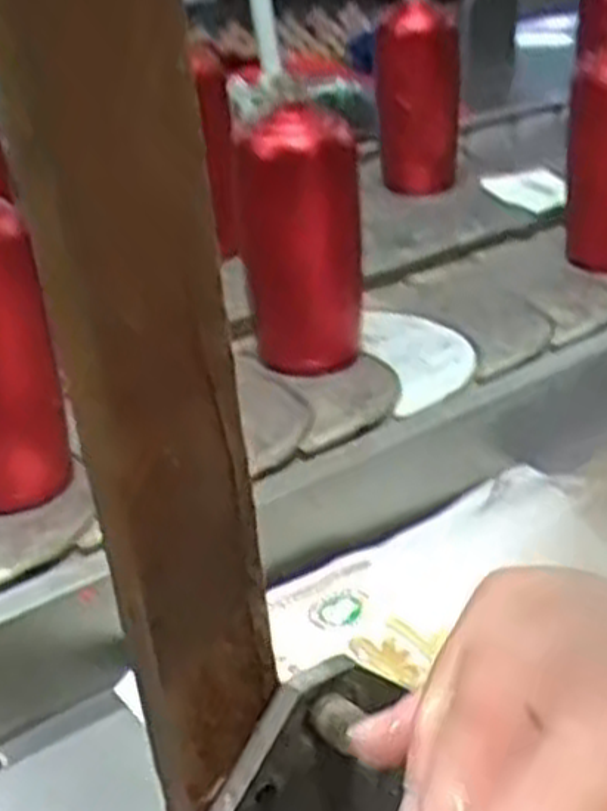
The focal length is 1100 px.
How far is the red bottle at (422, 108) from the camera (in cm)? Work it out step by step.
Endpoints: (416, 0), (416, 196)
Real size ≈ 19.0 cm
Size in the image = 196 − 0 = 196 px
Distance = focal length × real size ÷ size in the image = 1100 × 19.0 ÷ 196 = 106.6 cm
